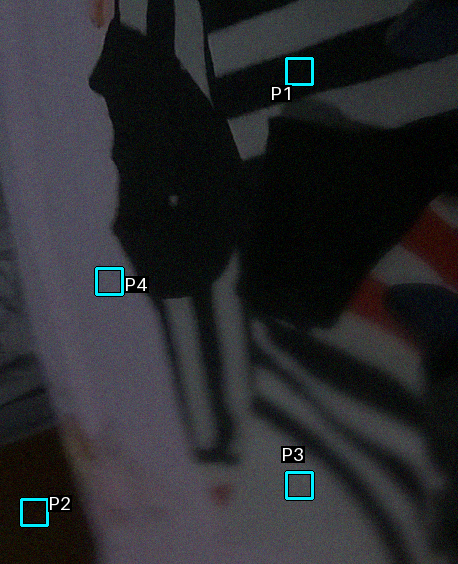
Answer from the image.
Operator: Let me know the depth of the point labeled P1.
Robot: Its depth is about 22.2 cm.
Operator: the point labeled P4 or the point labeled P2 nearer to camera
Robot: The point labeled P4 is nearer.
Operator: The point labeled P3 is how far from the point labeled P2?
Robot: They're about 216.2 cm apart.
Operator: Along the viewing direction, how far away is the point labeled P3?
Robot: Approximately 34.4 cm.
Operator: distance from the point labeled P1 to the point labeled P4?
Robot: 24.5 cm
